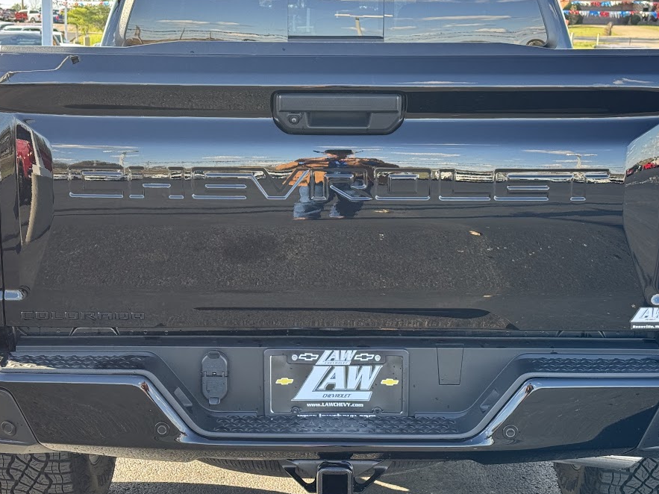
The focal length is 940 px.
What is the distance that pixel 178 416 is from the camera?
8.55ft

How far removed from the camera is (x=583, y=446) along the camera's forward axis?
2.68m

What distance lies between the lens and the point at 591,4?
235 feet

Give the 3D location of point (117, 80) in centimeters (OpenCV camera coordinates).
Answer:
(-57, -45, 253)

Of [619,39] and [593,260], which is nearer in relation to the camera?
[593,260]

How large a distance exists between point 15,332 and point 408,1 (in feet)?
7.19

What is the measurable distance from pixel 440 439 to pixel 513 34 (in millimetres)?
1975

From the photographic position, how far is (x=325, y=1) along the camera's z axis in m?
3.97

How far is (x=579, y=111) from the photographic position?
2568 millimetres

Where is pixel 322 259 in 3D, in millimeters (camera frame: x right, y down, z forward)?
(-19, 34, 2615)

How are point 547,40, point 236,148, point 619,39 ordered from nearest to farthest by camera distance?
1. point 236,148
2. point 547,40
3. point 619,39

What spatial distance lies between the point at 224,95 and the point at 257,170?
0.22m

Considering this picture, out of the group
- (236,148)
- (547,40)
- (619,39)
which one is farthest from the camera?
(619,39)

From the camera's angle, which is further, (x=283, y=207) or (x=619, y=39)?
(x=619, y=39)

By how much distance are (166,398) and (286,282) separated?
465 millimetres

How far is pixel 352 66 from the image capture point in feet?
8.45

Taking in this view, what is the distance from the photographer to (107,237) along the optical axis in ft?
8.50

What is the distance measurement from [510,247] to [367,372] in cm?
54

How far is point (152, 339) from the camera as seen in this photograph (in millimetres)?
2661

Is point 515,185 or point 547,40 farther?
point 547,40

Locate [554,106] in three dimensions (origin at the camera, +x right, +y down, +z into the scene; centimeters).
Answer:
(62, -38, 257)

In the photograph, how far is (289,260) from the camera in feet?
8.56

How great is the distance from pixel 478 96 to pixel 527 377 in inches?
31.0
